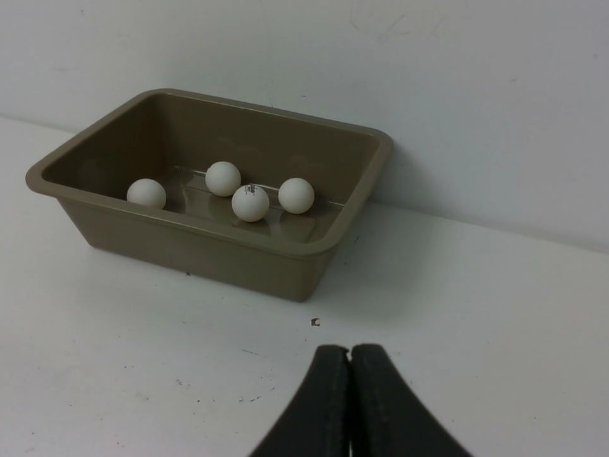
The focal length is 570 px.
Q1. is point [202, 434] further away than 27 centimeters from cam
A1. Yes

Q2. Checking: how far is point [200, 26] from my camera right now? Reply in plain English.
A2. 64 centimeters or so.

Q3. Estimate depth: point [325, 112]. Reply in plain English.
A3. Maybe 64 centimeters.

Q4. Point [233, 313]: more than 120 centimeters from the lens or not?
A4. No

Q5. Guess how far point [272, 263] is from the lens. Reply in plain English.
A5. About 50 centimeters from the camera.

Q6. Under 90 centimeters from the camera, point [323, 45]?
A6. Yes

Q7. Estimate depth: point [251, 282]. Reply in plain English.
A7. Roughly 54 centimeters from the viewpoint.

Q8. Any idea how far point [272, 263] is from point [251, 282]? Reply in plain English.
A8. About 5 centimeters.

